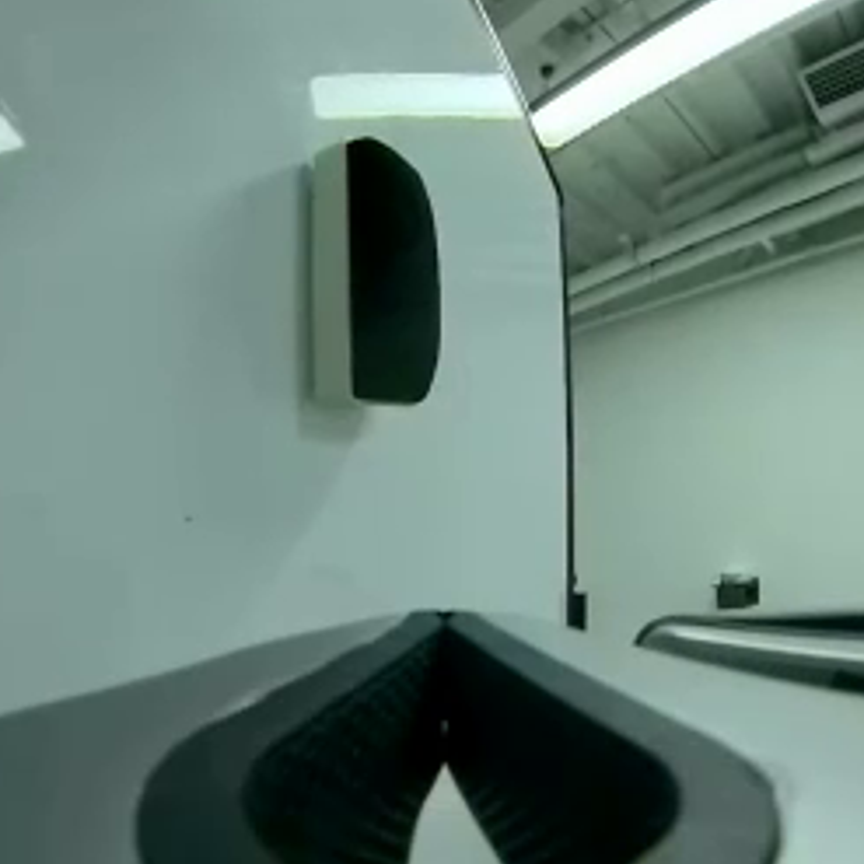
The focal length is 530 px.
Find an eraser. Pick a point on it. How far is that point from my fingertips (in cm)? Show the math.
Where the fingertips would meet: pixel (488, 607), depth ≈ 11.0 cm
Eraser: pixel (383, 274), depth ≈ 22.1 cm
Forward = object depth - fingertip depth = 22.1 - 11.0 = 11.1 cm
Right of the fingertips ≈ -3.7 cm
Down from the fingertips ≈ -9.2 cm
Distance = √(forward² + right² + down²) = √(11.1² + (-3.7)² + (-9.2)²) = 14.9 cm
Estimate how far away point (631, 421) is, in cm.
226.1
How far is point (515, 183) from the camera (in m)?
0.507
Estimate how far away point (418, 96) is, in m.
0.313
